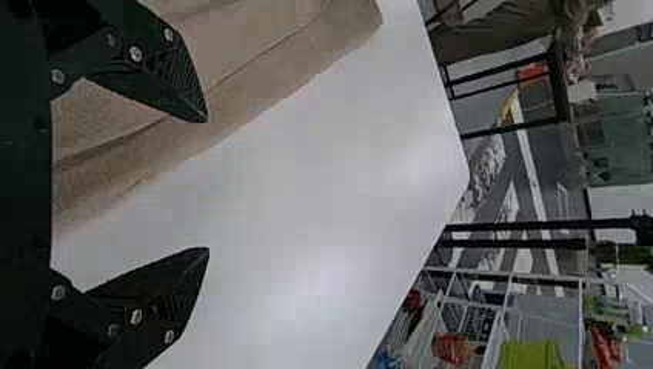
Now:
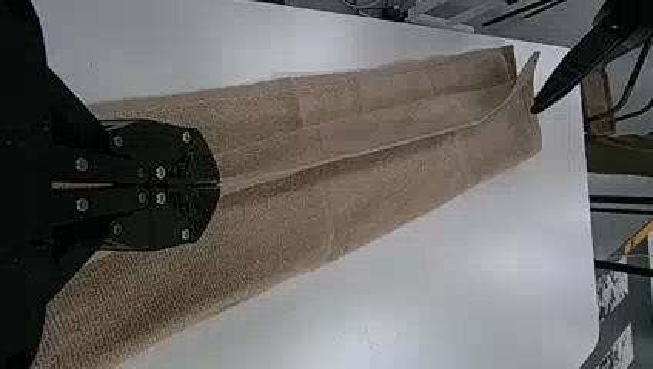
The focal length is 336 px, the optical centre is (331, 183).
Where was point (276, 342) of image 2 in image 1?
[183, 217]
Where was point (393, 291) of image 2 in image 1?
[280, 161]
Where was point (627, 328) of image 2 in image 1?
[510, 185]
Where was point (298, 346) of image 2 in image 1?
[205, 218]
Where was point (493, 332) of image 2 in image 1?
[381, 183]
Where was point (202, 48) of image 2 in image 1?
out of view
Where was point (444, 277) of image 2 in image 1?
[324, 144]
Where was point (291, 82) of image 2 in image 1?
out of view
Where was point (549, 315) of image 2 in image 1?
[425, 164]
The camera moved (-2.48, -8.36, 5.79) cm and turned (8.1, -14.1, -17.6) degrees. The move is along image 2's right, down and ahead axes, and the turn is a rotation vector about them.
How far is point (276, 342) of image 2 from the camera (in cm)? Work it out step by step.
Match in image 1: (183, 217)
Lens distortion: small
With the camera's turn undone = (183, 217) rotated by (-8.1, 14.1, 17.6) degrees = (261, 229)
Parallax in y = 229 − 342 = -113 px
Pixels from centre = 229 − 183 = 46 px
Depth = (focal length × move down − pixels from centre × move ahead) / parallax = (336 × (-8.36) − 46 × 5.79) / (-113) = (-2808.96 − 266.34) / (-113) = -3075.3 / (-113) = 27.2 cm
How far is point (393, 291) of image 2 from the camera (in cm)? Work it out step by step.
Match in image 1: (280, 161)
Lens distortion: small
With the camera's turn undone = (280, 161) rotated by (-8.1, 14.1, 17.6) degrees = (364, 206)
Parallax in y = 206 − 291 = -85 px
Pixels from centre = 206 − 183 = 23 px
Depth = (focal length × move down − pixels from centre × move ahead) / parallax = (336 × (-8.36) − 23 × 5.79) / (-85) = (-2808.96 − 133.17) / (-85) = -2942.13 / (-85) = 34.6 cm
